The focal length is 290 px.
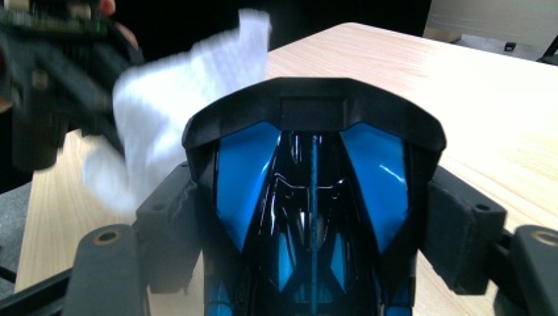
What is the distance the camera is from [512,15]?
3.950ft

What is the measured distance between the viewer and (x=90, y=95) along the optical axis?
0.118 meters

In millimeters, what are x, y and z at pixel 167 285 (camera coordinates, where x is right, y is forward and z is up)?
(-27, 69, -31)

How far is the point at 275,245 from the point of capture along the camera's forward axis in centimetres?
7.7

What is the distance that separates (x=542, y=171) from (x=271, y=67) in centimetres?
37.7

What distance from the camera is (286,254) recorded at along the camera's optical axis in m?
0.077

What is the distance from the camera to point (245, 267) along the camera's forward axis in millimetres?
76

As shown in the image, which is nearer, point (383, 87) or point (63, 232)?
point (63, 232)

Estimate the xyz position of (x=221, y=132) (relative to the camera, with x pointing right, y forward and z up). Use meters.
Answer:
(-0.015, 0.074, 0.006)

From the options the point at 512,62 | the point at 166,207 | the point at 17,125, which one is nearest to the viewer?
the point at 166,207

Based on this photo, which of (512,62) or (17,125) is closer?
(17,125)

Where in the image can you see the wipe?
(178, 111)

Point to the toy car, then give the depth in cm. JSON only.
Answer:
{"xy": [309, 198], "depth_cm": 7.6}

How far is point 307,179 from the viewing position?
0.075 m

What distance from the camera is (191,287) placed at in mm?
209

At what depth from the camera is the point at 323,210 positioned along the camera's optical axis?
0.076 m

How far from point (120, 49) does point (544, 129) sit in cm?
35.8

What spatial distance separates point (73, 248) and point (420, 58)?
19.09 inches

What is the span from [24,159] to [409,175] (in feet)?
0.747
